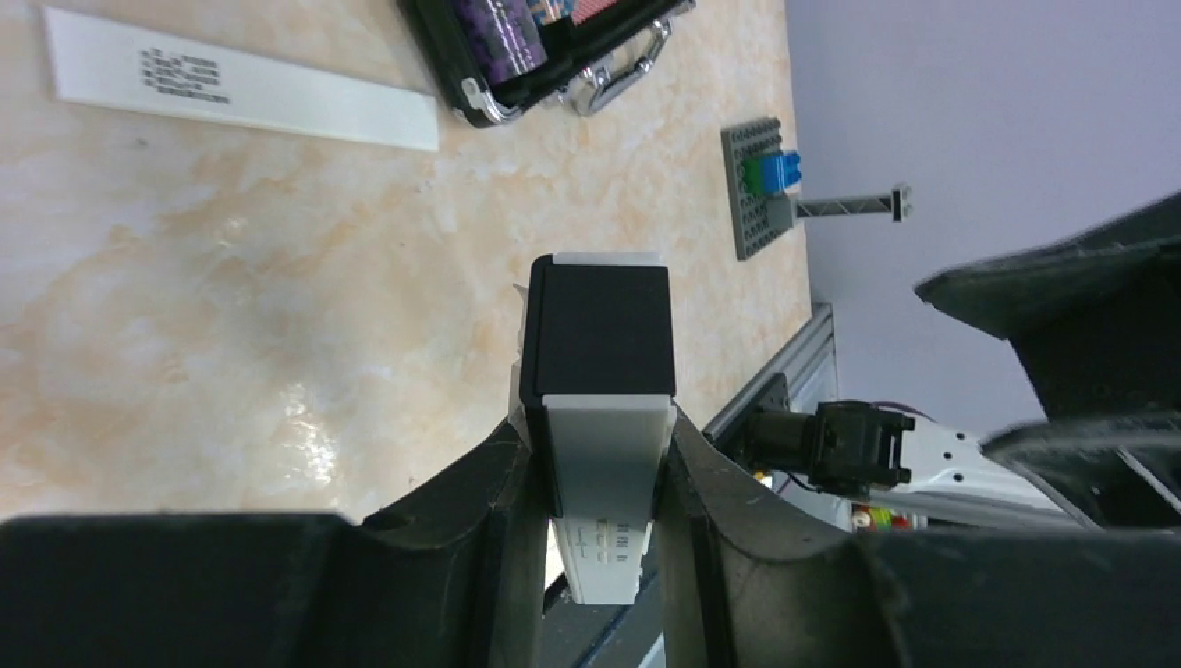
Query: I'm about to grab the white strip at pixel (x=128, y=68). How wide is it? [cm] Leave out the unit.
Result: 2.8
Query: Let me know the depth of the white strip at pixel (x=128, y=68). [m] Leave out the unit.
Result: 0.206
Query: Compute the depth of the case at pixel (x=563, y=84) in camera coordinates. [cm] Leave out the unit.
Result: 33.0
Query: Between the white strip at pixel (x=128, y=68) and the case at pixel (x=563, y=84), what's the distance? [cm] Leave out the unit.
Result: 19.4
